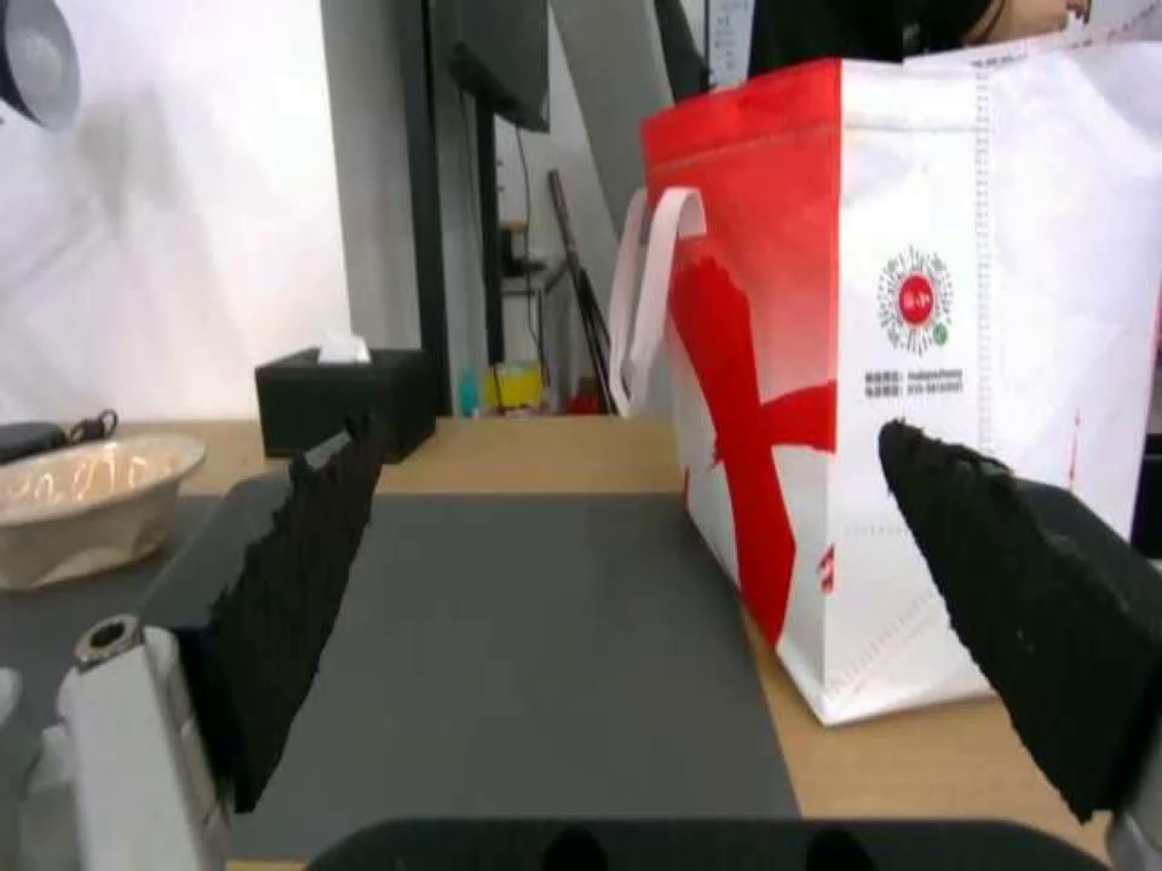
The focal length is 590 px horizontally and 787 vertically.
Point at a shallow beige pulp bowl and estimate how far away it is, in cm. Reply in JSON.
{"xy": [86, 509], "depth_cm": 48.5}
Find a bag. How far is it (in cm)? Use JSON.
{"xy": [926, 246], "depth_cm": 32.9}
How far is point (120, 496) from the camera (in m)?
0.496
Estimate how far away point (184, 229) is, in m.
0.916
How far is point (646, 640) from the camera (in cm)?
45.3
